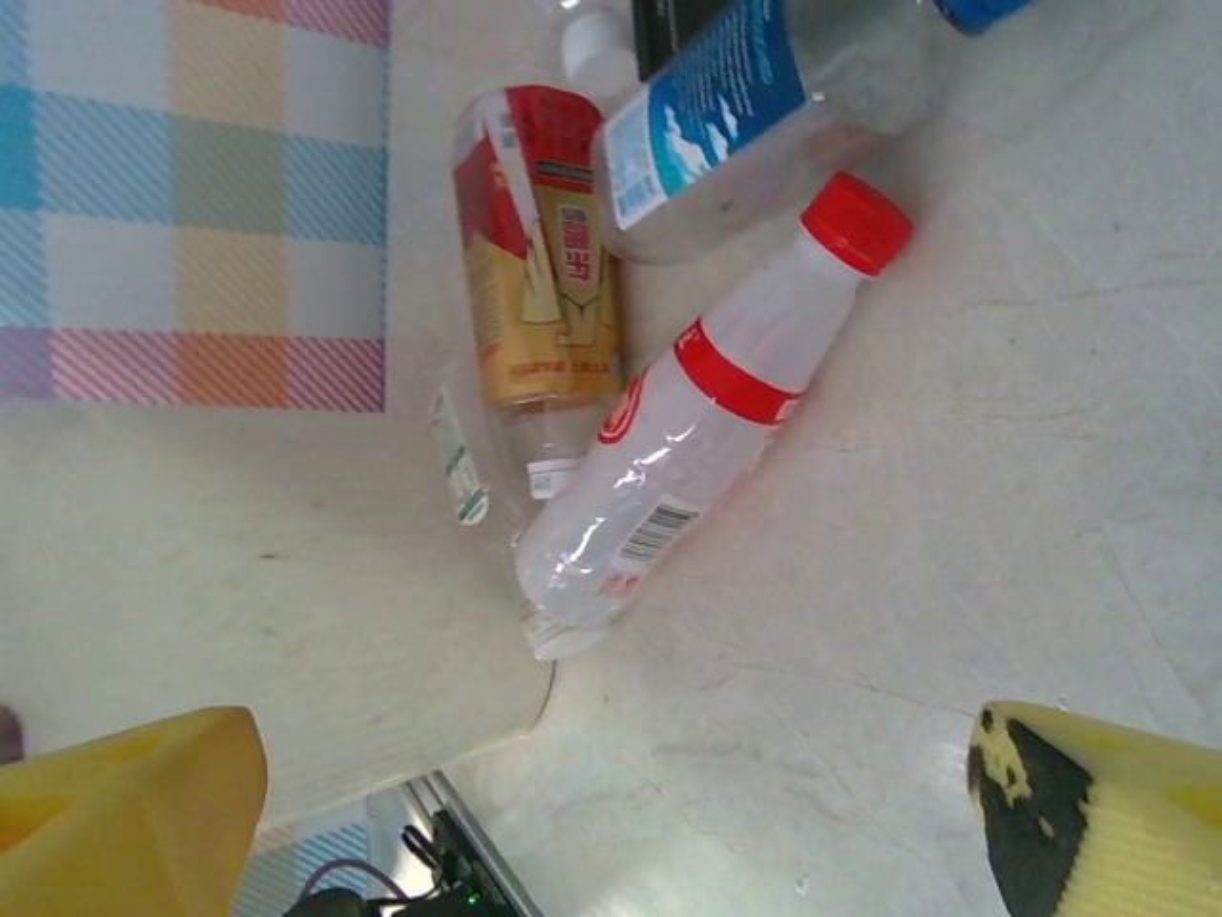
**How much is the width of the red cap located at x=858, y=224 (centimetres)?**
About 2.9 cm, judging by the image.

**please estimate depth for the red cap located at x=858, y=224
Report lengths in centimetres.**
21.6 cm from the camera.

